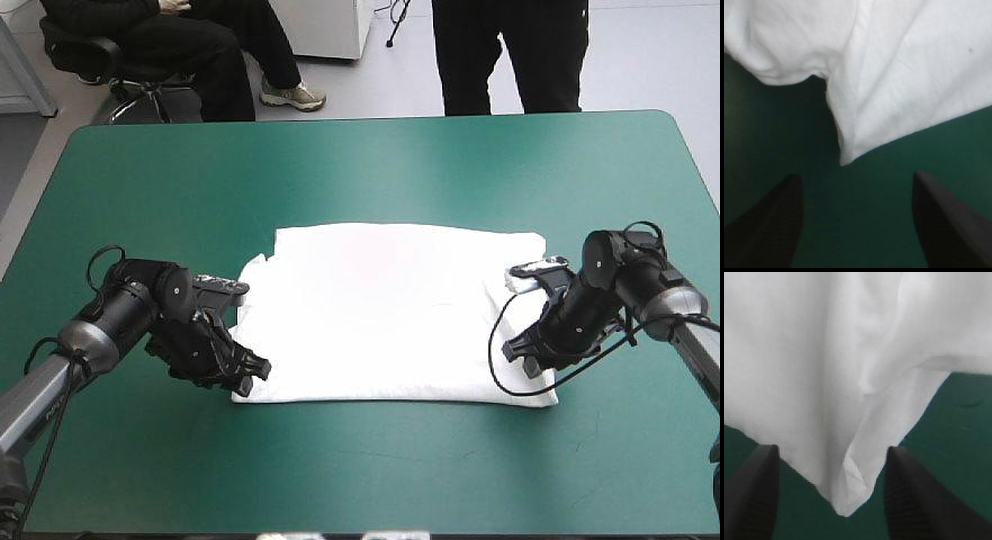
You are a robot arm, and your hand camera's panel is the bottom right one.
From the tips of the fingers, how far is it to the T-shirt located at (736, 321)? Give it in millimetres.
About 70 mm.
